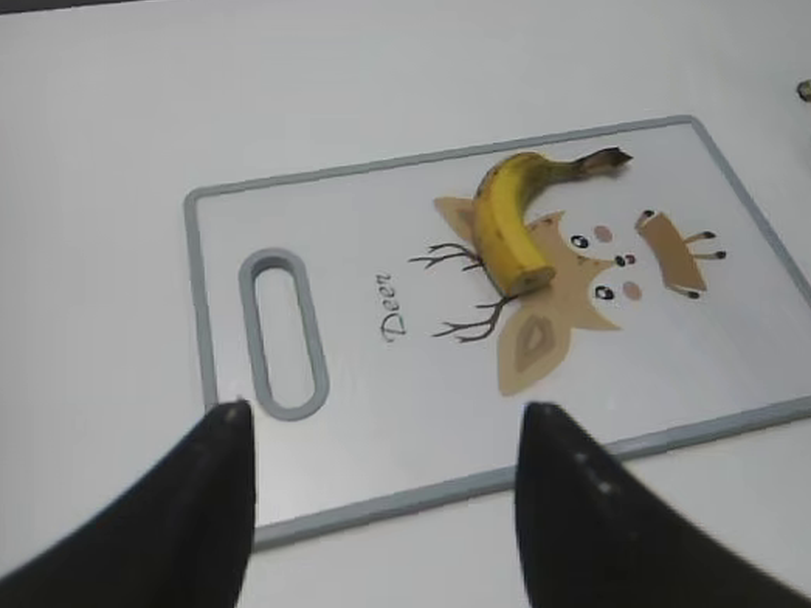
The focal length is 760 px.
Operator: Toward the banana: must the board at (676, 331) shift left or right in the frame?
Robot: Left
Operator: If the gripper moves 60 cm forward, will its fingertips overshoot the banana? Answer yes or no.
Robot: Yes
